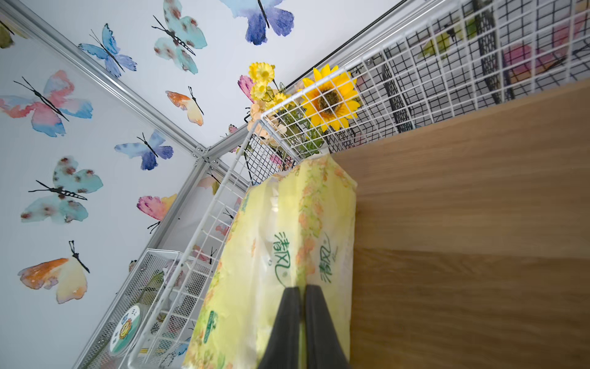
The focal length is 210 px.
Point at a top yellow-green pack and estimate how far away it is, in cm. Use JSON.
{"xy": [281, 229], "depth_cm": 11.5}
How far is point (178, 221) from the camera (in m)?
0.628
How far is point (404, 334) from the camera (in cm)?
10.1
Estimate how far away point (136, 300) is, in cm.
47.1
